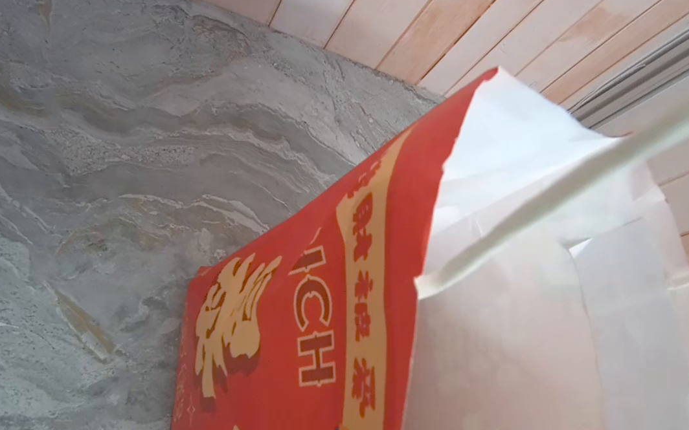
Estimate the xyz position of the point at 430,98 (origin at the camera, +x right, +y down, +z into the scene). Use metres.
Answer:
(0.116, -0.140, 0.587)

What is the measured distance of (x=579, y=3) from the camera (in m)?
0.503

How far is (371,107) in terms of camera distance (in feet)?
1.694

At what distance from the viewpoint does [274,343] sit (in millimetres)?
136

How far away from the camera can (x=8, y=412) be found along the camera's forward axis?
0.829ft

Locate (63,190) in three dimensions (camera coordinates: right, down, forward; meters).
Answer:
(-0.185, -0.013, 0.314)

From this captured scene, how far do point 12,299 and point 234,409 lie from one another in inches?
7.74

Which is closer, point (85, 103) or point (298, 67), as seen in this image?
point (85, 103)

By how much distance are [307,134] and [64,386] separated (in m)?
0.279

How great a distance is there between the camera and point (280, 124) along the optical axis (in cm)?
43.3

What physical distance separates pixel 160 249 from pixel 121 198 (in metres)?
0.043

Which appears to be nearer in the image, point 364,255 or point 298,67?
point 364,255

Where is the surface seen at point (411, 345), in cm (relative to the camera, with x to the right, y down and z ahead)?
(1.3, 2.3, 7.8)

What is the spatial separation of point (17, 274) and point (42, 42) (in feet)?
0.528

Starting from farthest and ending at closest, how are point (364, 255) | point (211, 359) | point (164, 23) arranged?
point (164, 23)
point (211, 359)
point (364, 255)

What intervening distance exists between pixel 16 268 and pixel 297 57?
1.009ft

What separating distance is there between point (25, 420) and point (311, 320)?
9.23 inches

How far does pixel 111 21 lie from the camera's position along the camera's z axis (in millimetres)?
382

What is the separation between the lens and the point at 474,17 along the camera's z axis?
501mm

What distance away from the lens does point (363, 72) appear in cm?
52.9

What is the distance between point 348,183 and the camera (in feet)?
0.407

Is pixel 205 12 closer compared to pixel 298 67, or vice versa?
pixel 205 12

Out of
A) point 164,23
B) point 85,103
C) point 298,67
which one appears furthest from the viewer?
point 298,67
